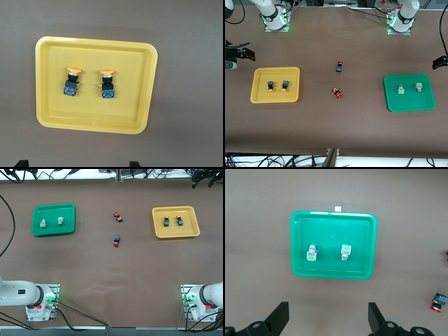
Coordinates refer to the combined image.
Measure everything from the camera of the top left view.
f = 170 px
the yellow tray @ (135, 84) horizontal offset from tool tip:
Right by 144 millimetres
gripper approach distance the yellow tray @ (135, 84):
358 millimetres
